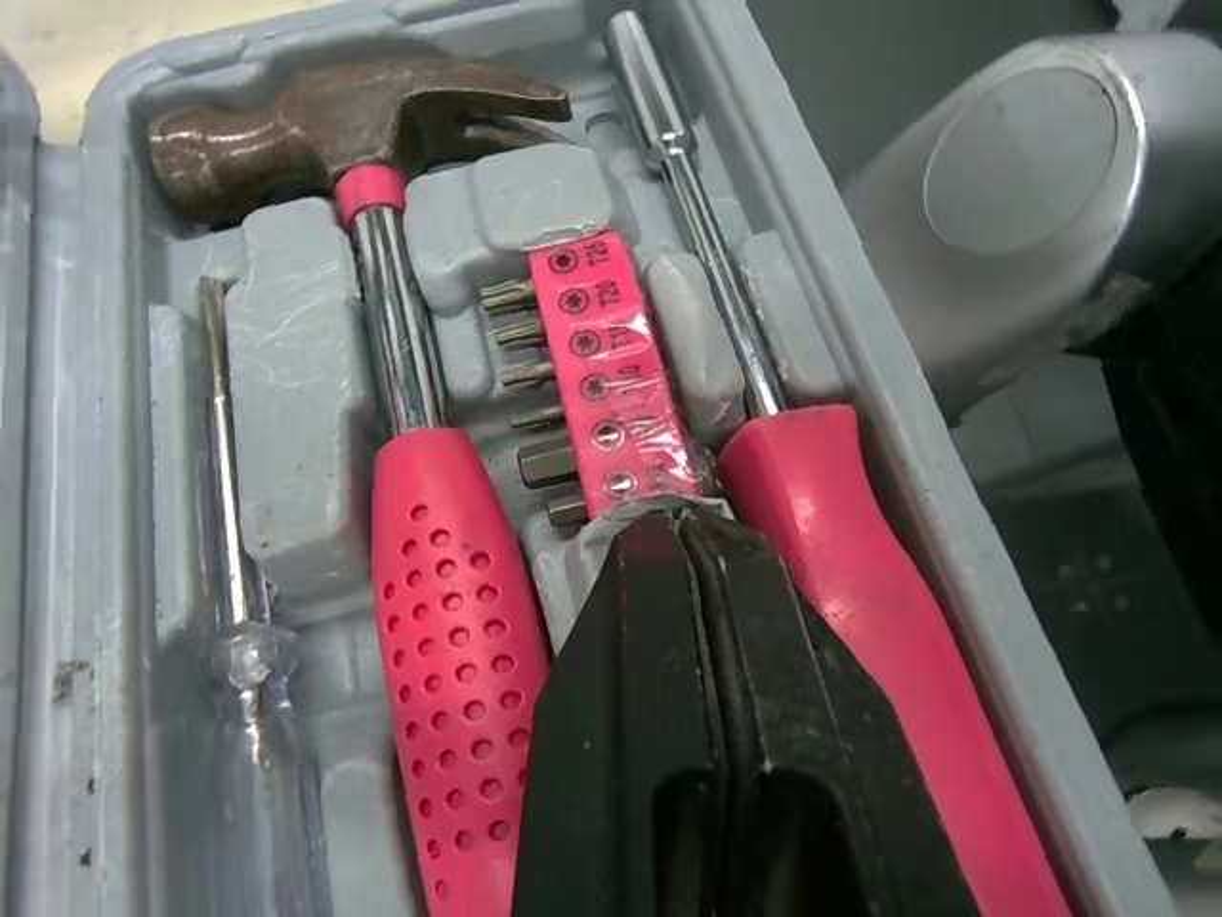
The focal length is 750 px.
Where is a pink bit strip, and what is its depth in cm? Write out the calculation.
Position in the image: (583, 356)
Endpoints: (558, 384), (662, 358)
Apparent size = sqrt((662 - 558)^2 + (384 - 358)^2) = 107 px
True size: about 1.6 cm
Depth = focal length * true size / apparent size = 750 * 1.6 / 107 = 11.2 cm
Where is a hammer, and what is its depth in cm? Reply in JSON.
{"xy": [401, 383], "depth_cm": 11.4}
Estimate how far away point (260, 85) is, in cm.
13.5
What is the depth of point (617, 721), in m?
0.06
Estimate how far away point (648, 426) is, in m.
0.11
